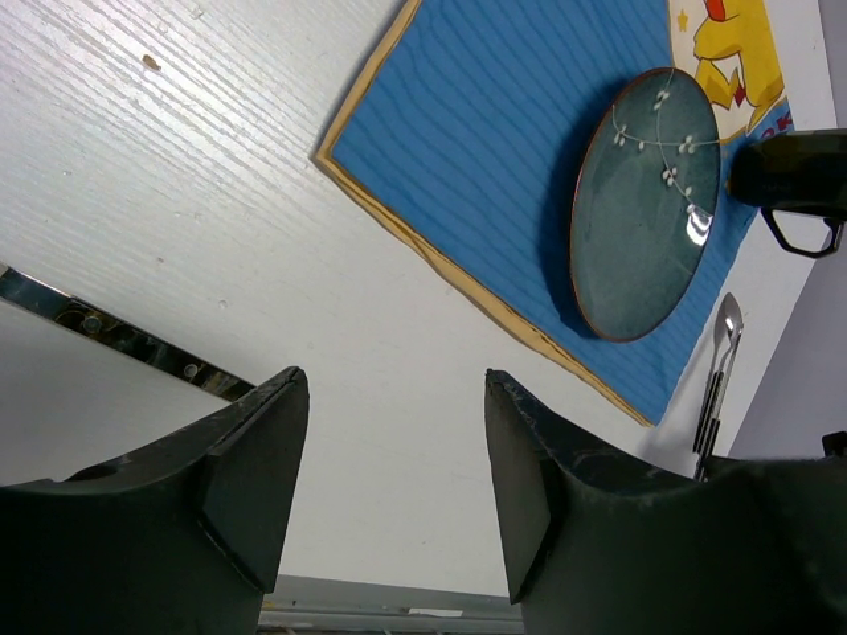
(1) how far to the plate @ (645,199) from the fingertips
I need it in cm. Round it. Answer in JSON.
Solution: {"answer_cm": 36}
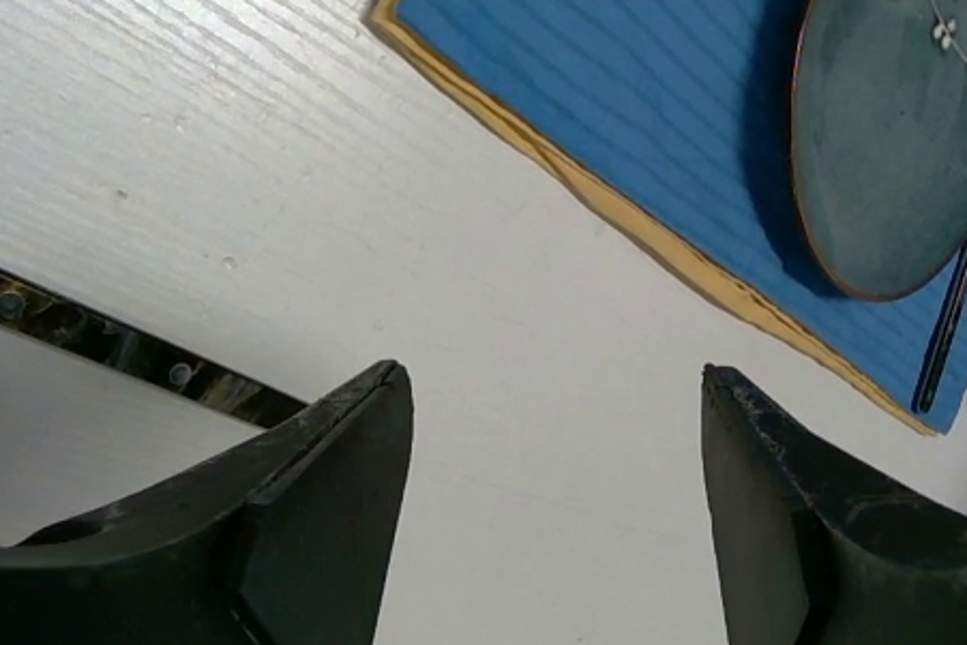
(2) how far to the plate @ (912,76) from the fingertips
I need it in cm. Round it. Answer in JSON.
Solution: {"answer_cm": 37}
